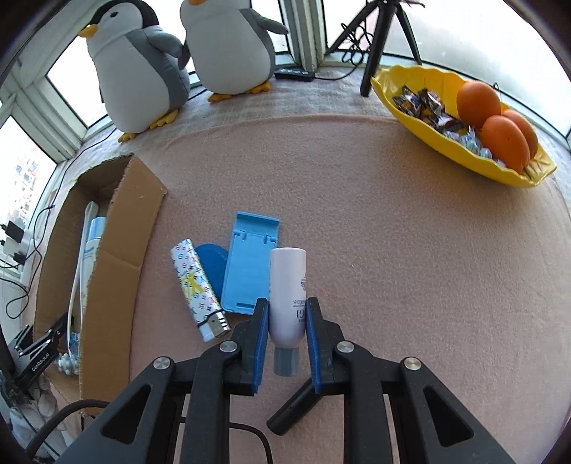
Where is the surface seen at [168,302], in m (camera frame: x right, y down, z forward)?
(-0.105, 0.048, 0.173)

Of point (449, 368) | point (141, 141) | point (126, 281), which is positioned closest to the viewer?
point (449, 368)

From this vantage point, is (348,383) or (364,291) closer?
(348,383)

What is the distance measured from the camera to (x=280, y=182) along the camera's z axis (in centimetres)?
20.0

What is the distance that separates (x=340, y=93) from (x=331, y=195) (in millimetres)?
189

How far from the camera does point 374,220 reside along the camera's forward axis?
0.566 feet

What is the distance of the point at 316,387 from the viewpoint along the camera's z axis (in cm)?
6.6

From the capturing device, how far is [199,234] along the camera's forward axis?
7.61 inches

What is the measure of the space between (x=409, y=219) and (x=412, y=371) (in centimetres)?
14.0

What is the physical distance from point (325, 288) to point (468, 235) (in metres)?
0.144

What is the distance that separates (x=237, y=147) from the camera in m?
0.228

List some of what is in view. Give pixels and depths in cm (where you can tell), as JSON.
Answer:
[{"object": "small white bottle", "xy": [288, 286], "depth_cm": 11.0}, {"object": "dark blue disc", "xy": [212, 262], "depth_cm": 16.5}, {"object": "yellow dish", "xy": [442, 143], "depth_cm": 14.1}, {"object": "black tripod", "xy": [378, 42]}, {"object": "patterned lighter", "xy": [198, 288], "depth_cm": 14.9}, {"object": "blue phone stand", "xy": [250, 271], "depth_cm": 16.1}]

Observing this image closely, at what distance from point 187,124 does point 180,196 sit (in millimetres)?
154

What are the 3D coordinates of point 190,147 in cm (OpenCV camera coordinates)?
(-12.5, -13.0, 24.6)

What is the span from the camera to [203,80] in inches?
9.95

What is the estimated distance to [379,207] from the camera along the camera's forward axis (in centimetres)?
17.6

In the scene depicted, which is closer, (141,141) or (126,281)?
(126,281)

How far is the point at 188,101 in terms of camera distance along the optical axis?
0.313 meters
